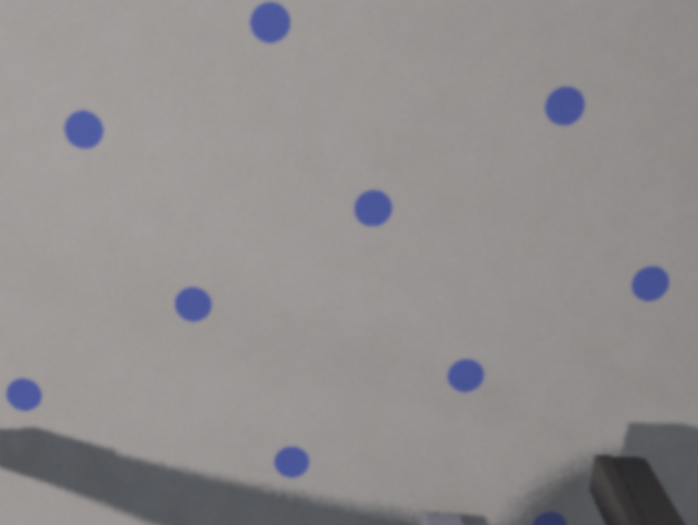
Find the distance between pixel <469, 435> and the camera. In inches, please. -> Roughly 5.8 inches.
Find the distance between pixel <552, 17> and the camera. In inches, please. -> Roughly 5.0 inches.
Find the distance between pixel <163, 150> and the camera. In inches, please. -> Roughly 5.1 inches.
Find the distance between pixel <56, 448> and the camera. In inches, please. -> Roughly 5.6 inches.
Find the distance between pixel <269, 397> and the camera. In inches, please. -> Roughly 5.6 inches.
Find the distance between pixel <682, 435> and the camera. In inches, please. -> Roughly 5.9 inches.
